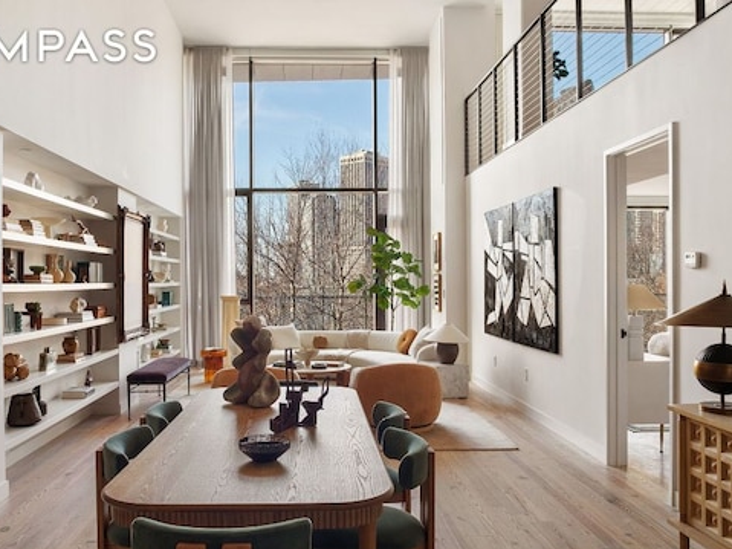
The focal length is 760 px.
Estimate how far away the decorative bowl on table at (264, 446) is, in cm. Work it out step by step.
Opposite edges: (238, 447), (290, 446)
Physical span ≈ 17.1 cm
Span in the image = √((290 - 238)² + (447 - 446)²) = 52 px
Distance = focal length × physical span / span in the image = 760 × 17.1 / 52 = 249.9 cm
